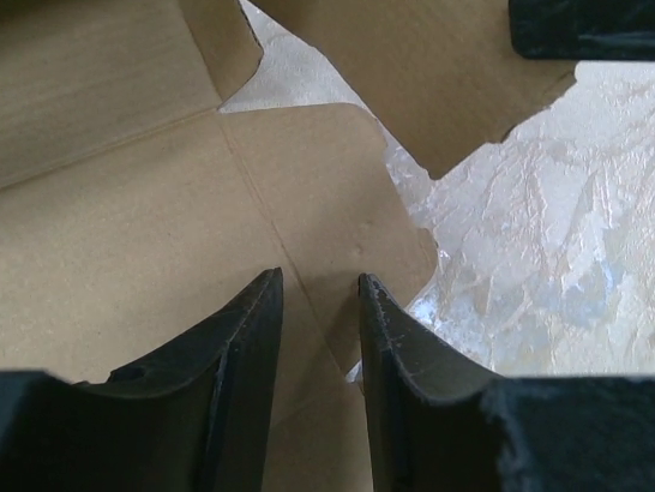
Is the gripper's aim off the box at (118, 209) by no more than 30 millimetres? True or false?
false
